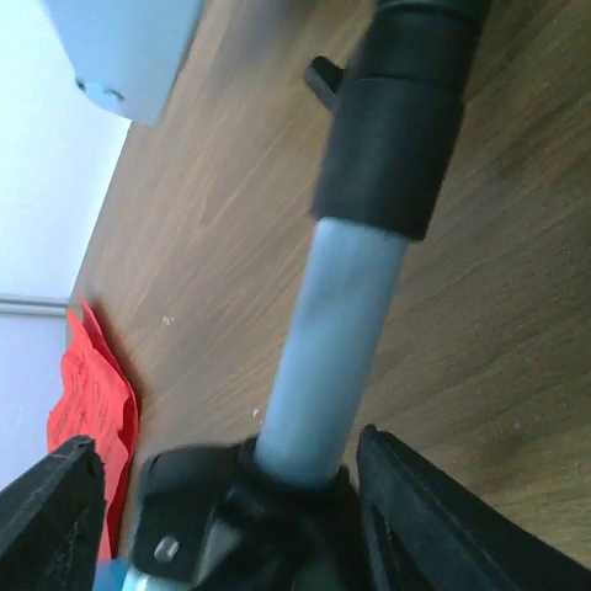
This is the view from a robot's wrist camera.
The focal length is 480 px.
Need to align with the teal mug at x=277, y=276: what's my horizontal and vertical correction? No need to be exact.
can't see any teal mug
Locate the pole with one point.
x=337, y=334
